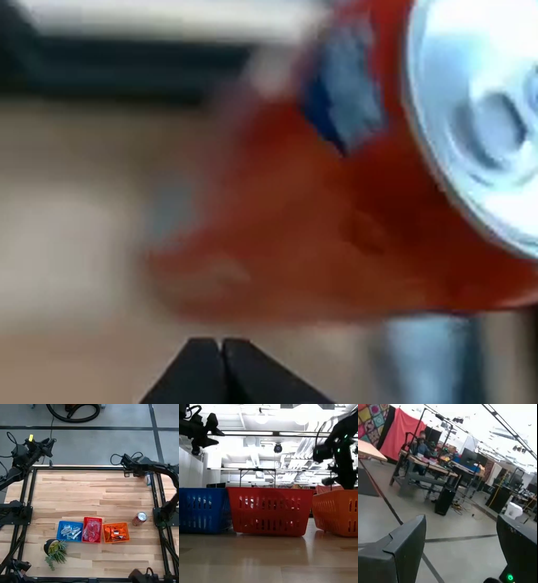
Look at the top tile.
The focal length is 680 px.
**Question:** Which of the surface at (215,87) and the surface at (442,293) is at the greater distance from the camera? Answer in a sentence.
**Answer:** Measured from the camera, the farther of the surface at (215,87) and the surface at (442,293) is the surface at (215,87).

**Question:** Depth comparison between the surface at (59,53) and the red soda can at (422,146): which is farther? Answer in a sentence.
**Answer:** Ranking the surface at (59,53) and the red soda can at (422,146) by depth, the farther comes out as the surface at (59,53).

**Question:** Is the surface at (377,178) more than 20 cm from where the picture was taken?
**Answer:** no

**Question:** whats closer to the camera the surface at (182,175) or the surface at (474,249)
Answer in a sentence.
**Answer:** In this photo, of the surface at (182,175) and the surface at (474,249), the one closer to the camera is the surface at (474,249).

